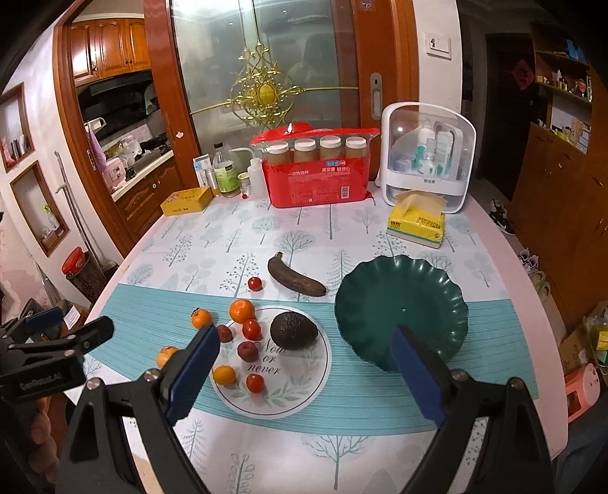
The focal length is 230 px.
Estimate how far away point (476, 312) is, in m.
0.340
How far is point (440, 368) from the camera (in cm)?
7.5
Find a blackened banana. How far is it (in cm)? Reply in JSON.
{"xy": [296, 281], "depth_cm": 41.3}
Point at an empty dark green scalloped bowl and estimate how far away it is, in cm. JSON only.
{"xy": [401, 309], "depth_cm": 36.8}
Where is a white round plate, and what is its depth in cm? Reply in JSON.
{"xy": [304, 383], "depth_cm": 30.4}
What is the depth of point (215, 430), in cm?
25.3
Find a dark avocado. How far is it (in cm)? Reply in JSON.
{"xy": [293, 330], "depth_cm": 31.7}
